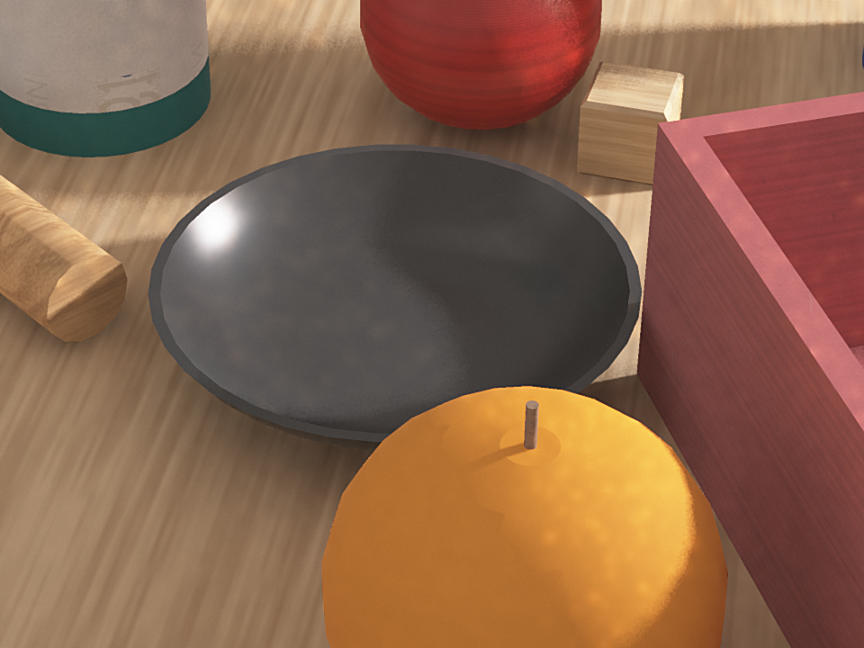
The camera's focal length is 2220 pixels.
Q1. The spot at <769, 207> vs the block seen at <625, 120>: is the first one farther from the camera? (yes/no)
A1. No

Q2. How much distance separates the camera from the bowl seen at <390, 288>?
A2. About 0.580 meters

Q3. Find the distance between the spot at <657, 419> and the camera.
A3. About 0.546 meters

